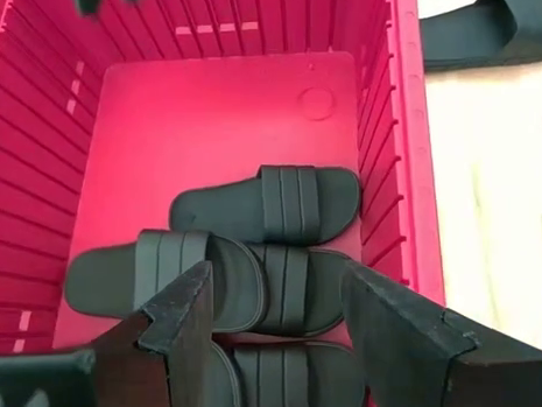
What distance separates the spot at 323,345 from the camera? (Unit: cm) Digits only. 41.0
Any slides in view? Yep
